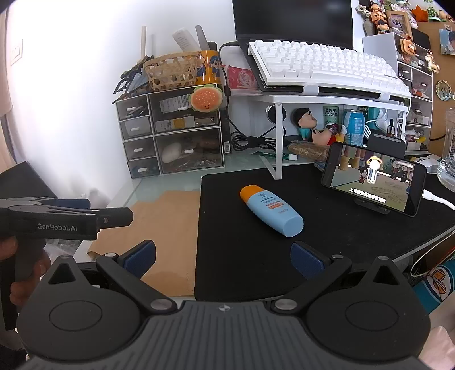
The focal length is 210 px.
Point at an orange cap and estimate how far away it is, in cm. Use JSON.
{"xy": [250, 191], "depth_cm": 30.1}
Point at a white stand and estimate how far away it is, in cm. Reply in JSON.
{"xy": [313, 99], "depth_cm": 31.1}
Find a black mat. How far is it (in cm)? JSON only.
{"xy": [284, 256], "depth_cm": 21.5}
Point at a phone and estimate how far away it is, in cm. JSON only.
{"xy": [372, 182], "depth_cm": 25.6}
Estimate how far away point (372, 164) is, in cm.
25.9
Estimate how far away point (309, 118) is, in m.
0.52
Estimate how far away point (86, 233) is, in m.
0.14
